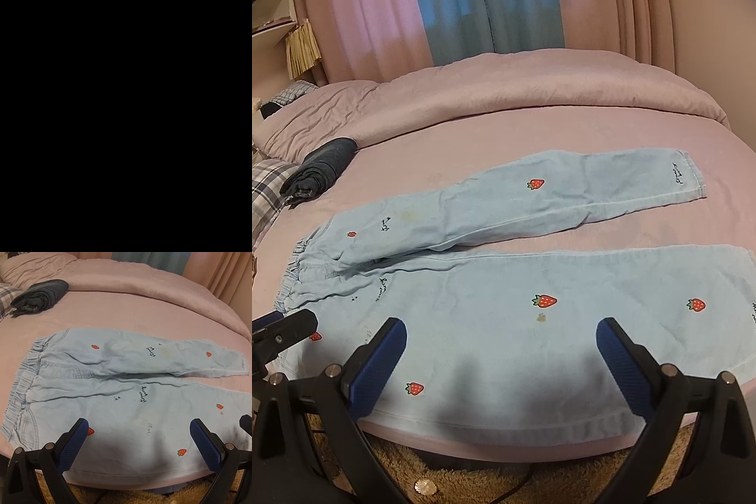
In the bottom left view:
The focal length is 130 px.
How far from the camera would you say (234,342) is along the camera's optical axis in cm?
41.1

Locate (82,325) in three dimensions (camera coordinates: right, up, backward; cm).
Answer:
(-11.6, 13.7, -30.3)

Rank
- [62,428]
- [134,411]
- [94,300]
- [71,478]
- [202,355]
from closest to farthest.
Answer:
[71,478], [62,428], [134,411], [202,355], [94,300]

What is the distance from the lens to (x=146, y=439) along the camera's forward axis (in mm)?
156

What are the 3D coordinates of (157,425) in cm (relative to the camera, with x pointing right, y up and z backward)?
(4.5, -6.8, -17.0)

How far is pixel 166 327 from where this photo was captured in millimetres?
351

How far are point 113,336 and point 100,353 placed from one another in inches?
2.38

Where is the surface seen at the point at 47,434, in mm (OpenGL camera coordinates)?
(-110, -75, -137)

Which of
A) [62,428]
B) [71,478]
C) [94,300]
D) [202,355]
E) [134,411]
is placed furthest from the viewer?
[94,300]

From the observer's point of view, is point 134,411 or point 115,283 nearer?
point 134,411

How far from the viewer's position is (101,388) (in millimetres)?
193

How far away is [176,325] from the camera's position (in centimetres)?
36.8

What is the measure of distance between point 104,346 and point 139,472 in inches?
8.41

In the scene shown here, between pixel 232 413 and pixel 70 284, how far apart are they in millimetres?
766

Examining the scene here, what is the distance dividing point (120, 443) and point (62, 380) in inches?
5.05

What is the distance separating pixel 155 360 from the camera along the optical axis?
0.196 metres

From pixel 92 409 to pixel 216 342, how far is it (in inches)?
17.52

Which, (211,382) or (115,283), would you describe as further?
(115,283)

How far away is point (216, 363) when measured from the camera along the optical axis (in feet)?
0.810

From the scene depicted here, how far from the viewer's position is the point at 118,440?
0.152m

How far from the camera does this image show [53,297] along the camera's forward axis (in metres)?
0.339

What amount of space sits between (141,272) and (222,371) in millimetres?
754

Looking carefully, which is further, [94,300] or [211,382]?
[94,300]
